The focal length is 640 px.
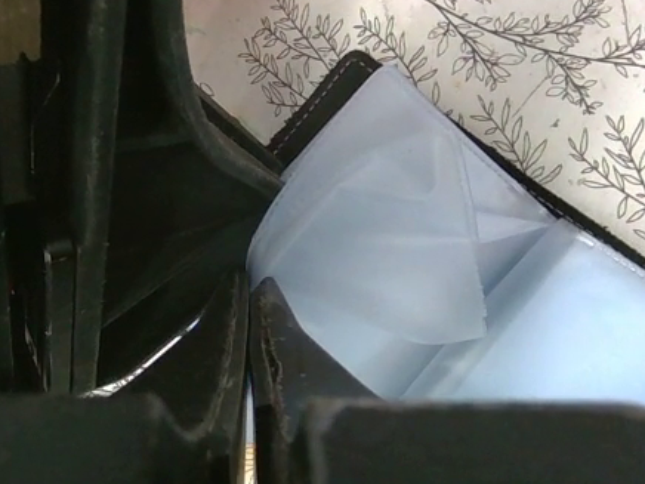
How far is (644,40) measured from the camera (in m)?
0.19

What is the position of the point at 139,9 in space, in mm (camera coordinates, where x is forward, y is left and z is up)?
(83, 25, 31)

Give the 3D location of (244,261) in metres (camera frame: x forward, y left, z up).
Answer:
(0.154, 0.019, -0.005)

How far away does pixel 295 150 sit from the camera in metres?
0.20

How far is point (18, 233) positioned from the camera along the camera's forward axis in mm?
104

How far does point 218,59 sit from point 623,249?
0.13 metres

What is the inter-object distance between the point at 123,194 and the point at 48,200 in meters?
0.02

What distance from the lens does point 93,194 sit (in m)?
0.09

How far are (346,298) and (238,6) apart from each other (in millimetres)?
105

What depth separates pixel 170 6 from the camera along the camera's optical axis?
81 millimetres

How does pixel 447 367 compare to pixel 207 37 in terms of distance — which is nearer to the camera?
pixel 447 367

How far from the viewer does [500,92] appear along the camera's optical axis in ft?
0.64

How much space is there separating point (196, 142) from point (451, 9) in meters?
0.12

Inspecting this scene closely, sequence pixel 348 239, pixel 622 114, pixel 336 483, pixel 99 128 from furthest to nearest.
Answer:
pixel 622 114
pixel 348 239
pixel 99 128
pixel 336 483

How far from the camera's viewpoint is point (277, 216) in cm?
14.8

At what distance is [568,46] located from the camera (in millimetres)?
191

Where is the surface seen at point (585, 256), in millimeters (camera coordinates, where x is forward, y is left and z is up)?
(172, -67, -4)

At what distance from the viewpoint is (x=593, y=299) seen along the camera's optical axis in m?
0.17

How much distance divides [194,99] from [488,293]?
0.11m

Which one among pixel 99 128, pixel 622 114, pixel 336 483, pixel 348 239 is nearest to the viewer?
pixel 336 483

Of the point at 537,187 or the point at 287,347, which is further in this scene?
the point at 537,187

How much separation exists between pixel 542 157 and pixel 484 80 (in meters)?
0.03

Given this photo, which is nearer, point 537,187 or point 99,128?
point 99,128
